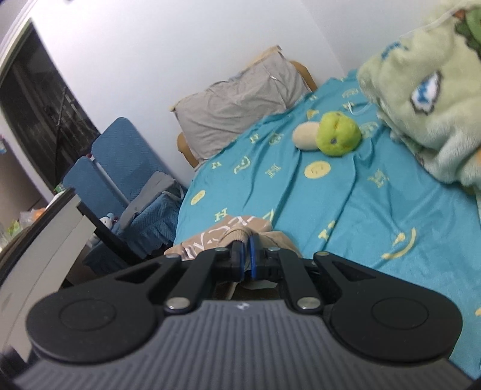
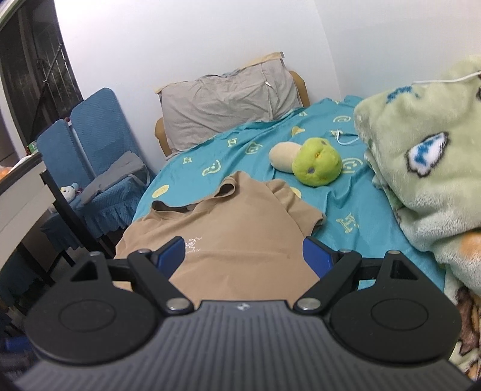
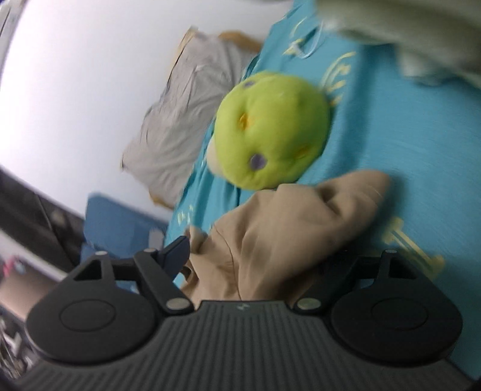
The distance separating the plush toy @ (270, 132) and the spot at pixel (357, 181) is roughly 10.4 centimetres.
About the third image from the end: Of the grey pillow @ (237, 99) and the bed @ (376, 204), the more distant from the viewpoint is the grey pillow.
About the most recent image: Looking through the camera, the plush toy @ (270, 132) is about 19.3 centimetres away.
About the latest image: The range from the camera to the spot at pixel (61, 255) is 136.0 centimetres.
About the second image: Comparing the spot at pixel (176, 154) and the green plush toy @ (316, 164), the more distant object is the spot at pixel (176, 154).
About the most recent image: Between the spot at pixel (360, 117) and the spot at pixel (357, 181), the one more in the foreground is the spot at pixel (357, 181).
